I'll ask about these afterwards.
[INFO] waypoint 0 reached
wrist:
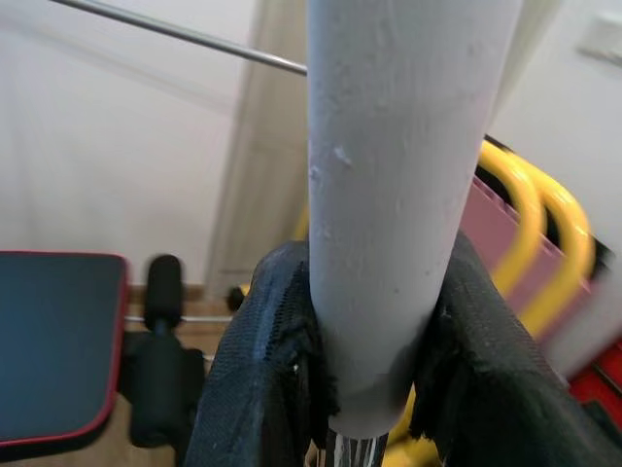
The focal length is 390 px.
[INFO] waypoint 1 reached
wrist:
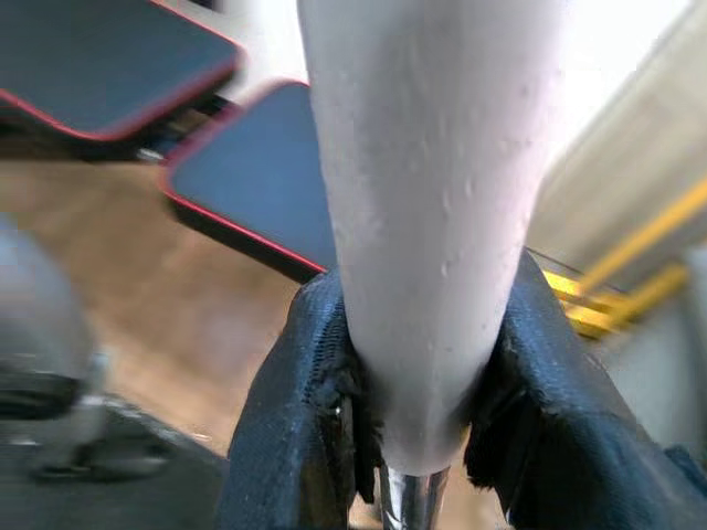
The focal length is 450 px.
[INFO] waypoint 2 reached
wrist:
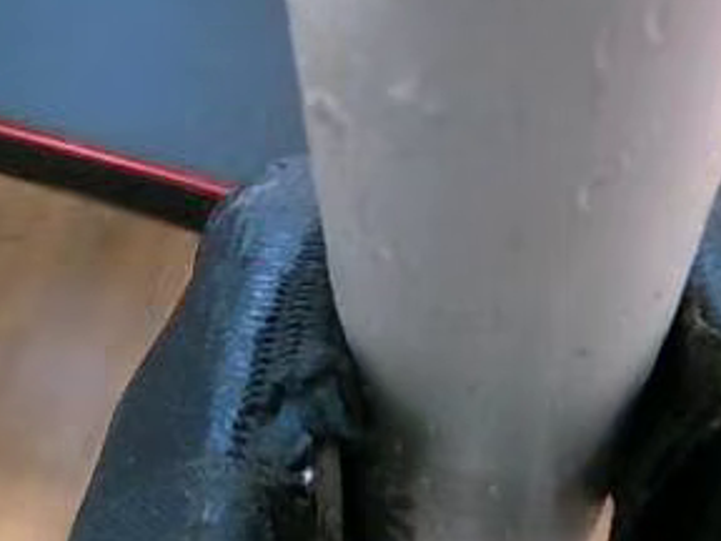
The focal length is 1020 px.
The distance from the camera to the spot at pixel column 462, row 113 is 5.5 cm.
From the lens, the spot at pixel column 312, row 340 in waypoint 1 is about 6.7 cm away.
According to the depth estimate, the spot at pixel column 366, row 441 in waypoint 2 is 6.9 cm from the camera.
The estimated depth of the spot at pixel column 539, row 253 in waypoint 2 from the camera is 5.6 cm.
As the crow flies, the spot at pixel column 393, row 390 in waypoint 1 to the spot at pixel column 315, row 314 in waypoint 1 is 1.7 cm.
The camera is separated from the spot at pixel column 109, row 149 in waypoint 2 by 49.0 cm.
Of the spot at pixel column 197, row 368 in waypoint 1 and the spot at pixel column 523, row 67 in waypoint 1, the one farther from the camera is the spot at pixel column 197, row 368 in waypoint 1.
